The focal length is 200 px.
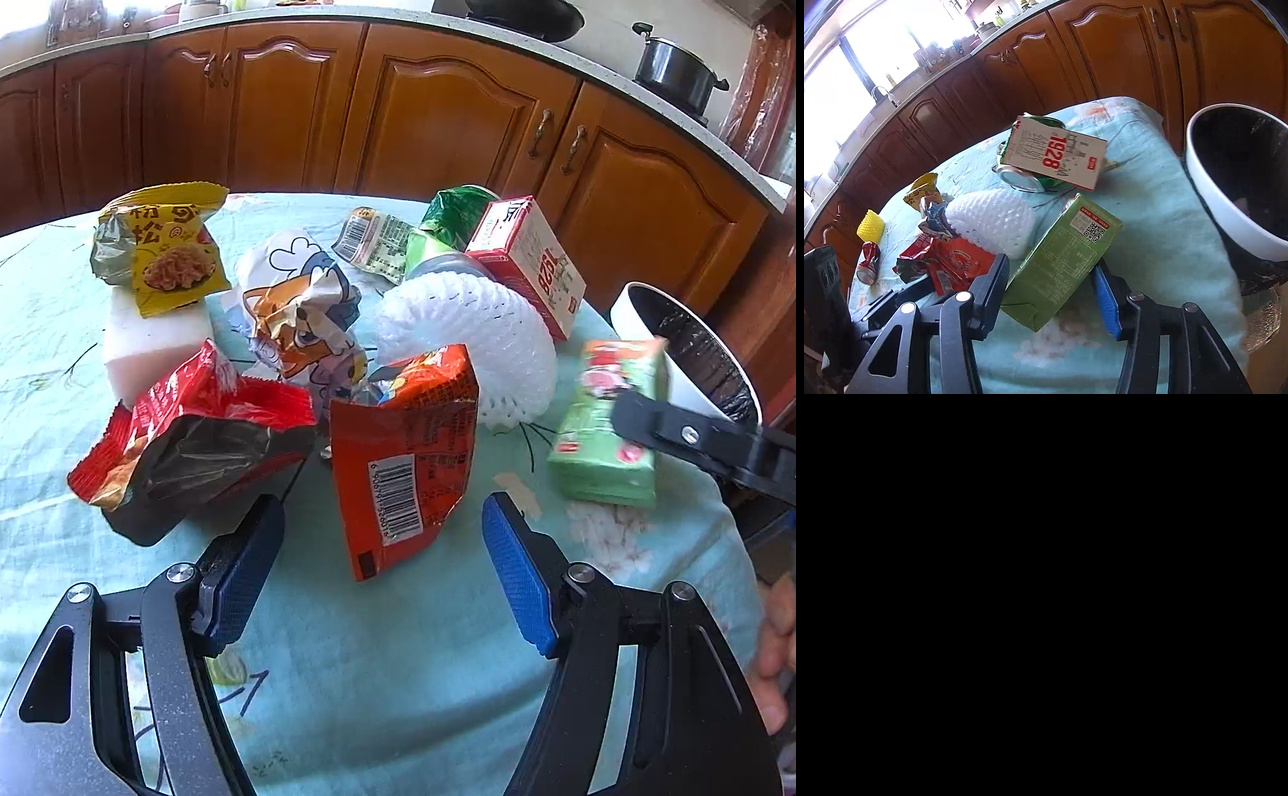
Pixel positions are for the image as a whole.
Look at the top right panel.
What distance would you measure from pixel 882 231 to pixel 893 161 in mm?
1040

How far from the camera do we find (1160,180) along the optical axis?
0.156m

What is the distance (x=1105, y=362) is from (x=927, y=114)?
1566 millimetres

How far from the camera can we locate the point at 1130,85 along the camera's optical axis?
607mm

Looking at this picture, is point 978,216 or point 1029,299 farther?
point 978,216

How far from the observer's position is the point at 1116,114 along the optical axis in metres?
0.253

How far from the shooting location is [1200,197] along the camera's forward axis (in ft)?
0.424

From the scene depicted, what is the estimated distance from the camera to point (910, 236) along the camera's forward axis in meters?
0.305

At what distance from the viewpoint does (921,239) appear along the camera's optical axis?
200mm

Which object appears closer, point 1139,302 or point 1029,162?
point 1139,302

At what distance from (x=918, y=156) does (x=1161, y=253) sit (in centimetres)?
156.0

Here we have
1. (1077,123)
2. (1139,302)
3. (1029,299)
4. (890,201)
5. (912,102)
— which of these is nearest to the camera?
(1139,302)

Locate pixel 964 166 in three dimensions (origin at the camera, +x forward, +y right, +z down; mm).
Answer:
(371, -164, -64)

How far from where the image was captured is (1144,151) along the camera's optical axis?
0.188m

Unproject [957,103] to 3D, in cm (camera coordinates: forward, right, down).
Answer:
(126.4, -66.1, -71.3)

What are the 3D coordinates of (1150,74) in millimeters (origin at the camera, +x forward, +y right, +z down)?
(505, 350, -422)

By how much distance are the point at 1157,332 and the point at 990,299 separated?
7.2 cm

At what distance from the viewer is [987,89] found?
1349 millimetres

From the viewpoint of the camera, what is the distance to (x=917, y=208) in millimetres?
242

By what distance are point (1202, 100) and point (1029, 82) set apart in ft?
3.008

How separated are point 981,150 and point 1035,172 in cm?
24.9

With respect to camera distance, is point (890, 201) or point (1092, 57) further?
point (1092, 57)

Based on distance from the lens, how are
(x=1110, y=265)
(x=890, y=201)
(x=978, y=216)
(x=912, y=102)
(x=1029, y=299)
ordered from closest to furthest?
(x=1029, y=299), (x=1110, y=265), (x=978, y=216), (x=890, y=201), (x=912, y=102)
